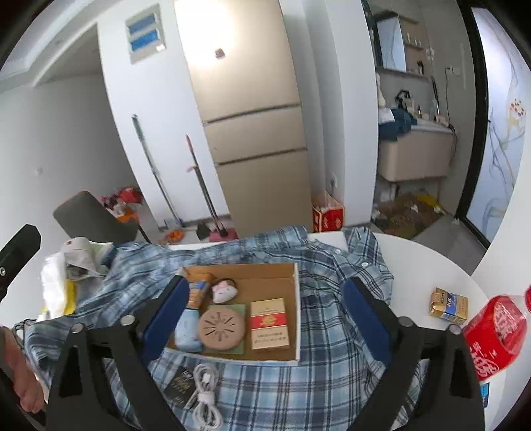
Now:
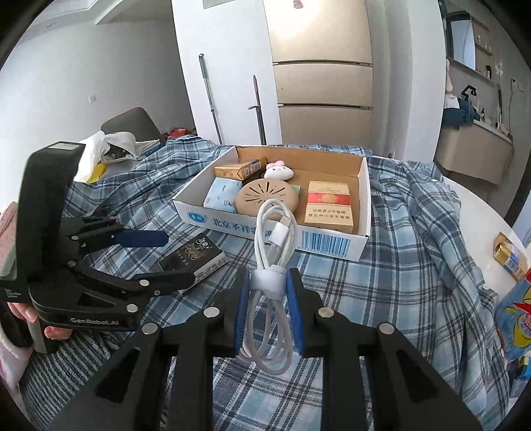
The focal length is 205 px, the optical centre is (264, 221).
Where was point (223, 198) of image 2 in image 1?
[188, 335]
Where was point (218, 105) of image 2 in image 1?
[159, 166]
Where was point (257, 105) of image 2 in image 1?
[195, 166]
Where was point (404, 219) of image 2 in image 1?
[334, 319]
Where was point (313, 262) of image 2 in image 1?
[266, 372]
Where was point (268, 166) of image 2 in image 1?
[214, 289]
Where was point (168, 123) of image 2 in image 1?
[115, 184]
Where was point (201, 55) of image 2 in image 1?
[135, 116]
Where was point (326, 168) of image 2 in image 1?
[264, 275]
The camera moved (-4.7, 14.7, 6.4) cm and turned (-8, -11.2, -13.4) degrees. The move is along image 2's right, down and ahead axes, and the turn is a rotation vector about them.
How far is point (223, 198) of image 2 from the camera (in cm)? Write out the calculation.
Same point in image 1: (188, 335)
Lens distortion: too large to triangulate
Depth by eye ≈ 25.6 cm
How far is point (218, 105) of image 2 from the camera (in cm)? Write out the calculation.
Same point in image 1: (159, 166)
Lens distortion: too large to triangulate
Depth by eye ≈ 153.1 cm
